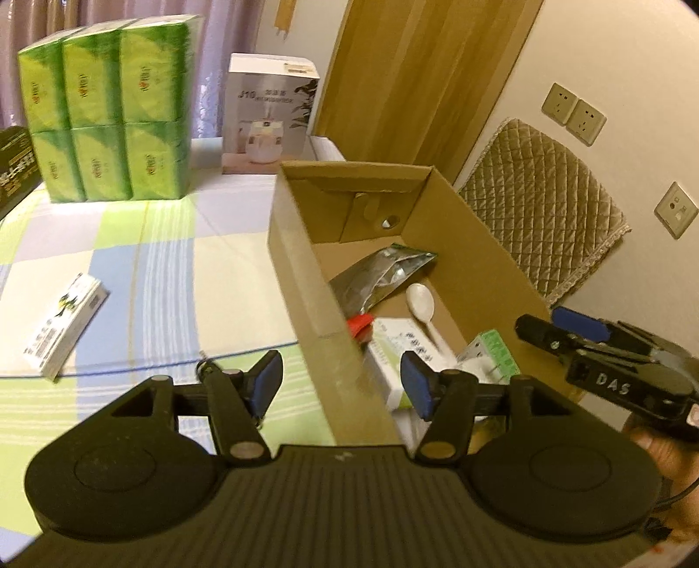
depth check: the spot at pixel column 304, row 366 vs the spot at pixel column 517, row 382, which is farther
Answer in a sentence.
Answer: Between the spot at pixel column 304, row 366 and the spot at pixel column 517, row 382, the one lying at greater depth is the spot at pixel column 304, row 366.
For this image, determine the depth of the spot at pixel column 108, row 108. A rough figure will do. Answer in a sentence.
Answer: The camera sees the spot at pixel column 108, row 108 at a depth of 286 mm.
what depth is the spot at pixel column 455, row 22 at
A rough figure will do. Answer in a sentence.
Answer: From the lens, the spot at pixel column 455, row 22 is about 521 mm away.
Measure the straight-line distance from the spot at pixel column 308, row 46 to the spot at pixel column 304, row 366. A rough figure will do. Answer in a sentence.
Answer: The direct distance between the spot at pixel column 308, row 46 and the spot at pixel column 304, row 366 works out to 690 mm.
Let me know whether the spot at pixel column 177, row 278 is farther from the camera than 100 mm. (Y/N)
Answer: Y
